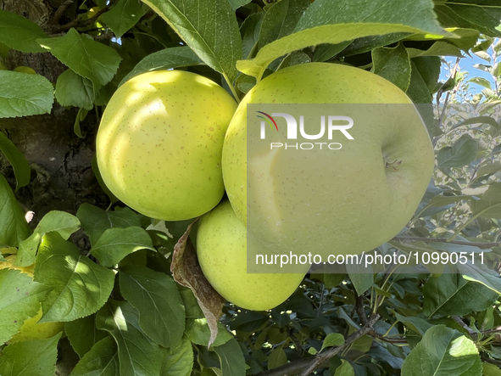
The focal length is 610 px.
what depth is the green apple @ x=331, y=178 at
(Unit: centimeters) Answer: 22.2
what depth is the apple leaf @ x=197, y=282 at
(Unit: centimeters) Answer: 29.9
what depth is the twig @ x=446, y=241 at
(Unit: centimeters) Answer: 38.0
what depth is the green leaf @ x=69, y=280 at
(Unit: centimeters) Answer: 29.1
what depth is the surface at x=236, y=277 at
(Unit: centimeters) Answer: 28.1
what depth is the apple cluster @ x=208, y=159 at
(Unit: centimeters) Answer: 25.6
